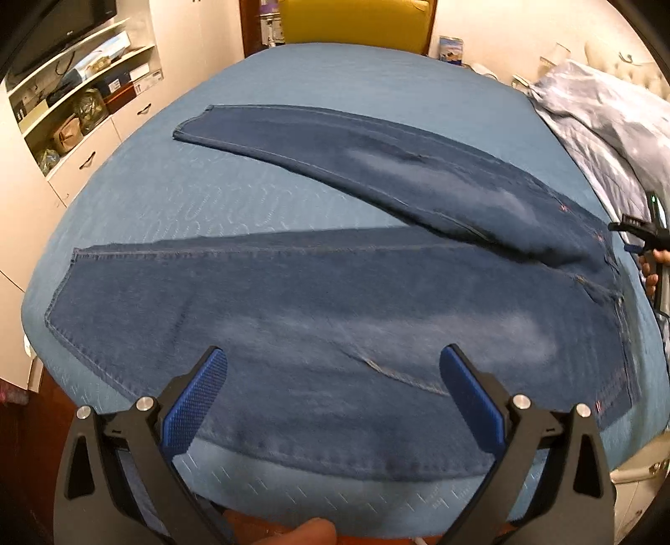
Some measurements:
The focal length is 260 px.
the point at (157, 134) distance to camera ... 16.9 in
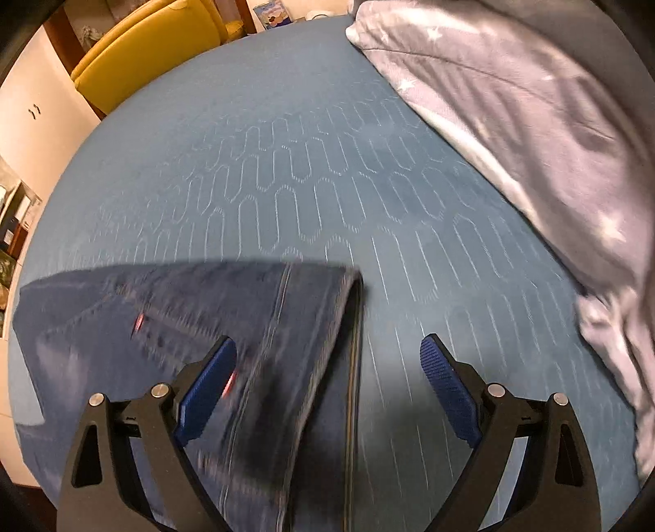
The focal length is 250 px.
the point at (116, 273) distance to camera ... 7.5 in
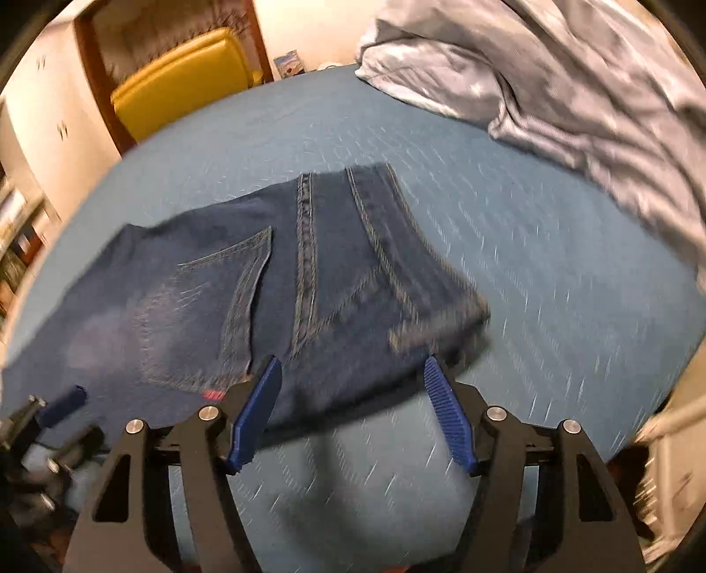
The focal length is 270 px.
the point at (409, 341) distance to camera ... 5.3 in
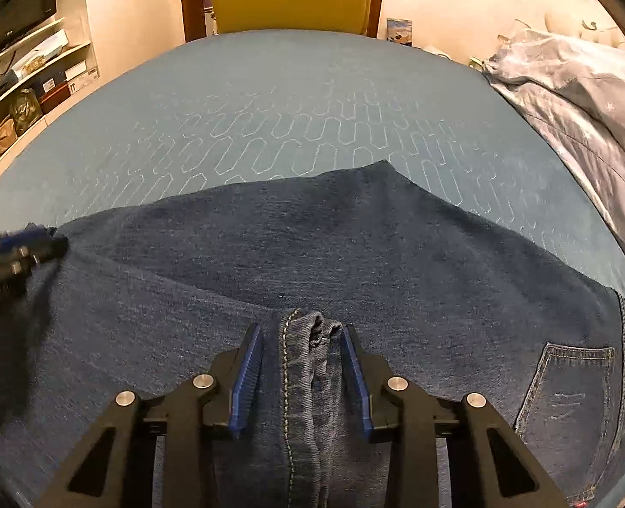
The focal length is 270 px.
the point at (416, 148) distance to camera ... 10.4 in
